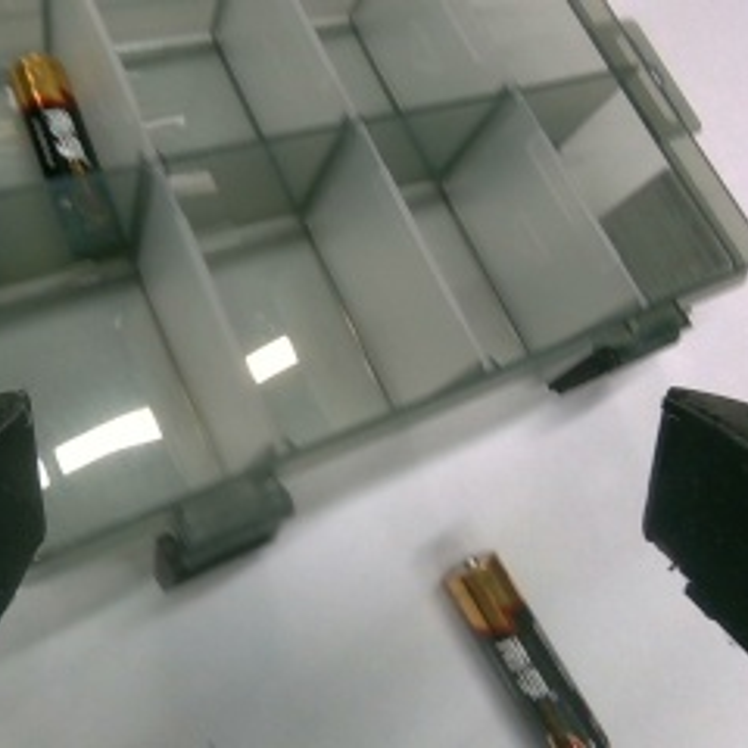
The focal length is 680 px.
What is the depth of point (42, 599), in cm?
13.9
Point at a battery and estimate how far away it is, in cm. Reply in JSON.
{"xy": [481, 587], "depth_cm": 15.5}
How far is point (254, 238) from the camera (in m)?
0.179
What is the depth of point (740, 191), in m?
0.248
